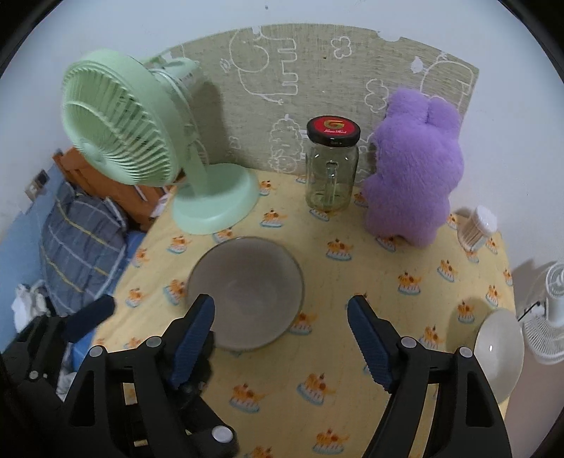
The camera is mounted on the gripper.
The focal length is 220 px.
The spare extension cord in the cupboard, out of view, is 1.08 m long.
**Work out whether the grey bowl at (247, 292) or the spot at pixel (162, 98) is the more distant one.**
The grey bowl at (247, 292).

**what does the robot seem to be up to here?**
It looks like it's about to do some tabletop pick-and-place, but the exact goal isn't clear.

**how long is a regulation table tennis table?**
2.74 m

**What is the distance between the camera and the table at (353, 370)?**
21.4 cm.

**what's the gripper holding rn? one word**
Nothing

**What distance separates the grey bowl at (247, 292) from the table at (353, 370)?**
15.9 cm.

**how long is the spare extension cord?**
The spare extension cord is 1.08 m long.

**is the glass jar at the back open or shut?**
shut, lid on

